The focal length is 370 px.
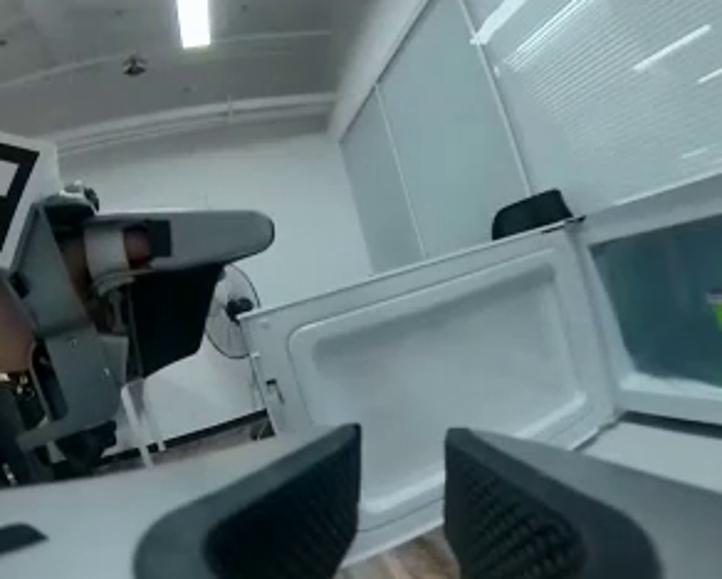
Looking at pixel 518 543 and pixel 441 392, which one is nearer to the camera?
pixel 518 543

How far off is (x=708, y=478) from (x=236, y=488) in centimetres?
38.1

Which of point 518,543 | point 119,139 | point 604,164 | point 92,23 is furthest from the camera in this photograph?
point 119,139

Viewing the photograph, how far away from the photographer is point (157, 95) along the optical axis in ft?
9.837

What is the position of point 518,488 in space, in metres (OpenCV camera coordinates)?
(0.033, 0.044, 0.073)

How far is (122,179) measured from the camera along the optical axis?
10.404 ft

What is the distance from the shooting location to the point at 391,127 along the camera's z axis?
2.410 metres

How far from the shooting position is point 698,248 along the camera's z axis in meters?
0.280

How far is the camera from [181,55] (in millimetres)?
2787

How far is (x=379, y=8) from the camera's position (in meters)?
2.080

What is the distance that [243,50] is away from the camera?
2.942m

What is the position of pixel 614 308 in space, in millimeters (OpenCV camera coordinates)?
(297, 29, 380)

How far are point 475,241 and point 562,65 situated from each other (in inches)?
39.46

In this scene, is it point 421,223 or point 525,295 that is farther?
point 421,223

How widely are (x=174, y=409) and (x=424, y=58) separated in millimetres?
3331

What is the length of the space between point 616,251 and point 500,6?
1482 millimetres

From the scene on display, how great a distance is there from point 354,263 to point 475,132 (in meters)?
1.970

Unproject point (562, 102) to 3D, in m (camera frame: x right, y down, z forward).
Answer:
(0.750, -0.696, 1.157)

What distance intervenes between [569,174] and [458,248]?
0.908m

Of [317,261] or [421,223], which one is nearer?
[421,223]

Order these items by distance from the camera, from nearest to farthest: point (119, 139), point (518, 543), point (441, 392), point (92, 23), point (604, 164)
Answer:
point (518, 543) → point (441, 392) → point (604, 164) → point (92, 23) → point (119, 139)

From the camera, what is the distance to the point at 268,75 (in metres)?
3.250

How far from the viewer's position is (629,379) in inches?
14.96
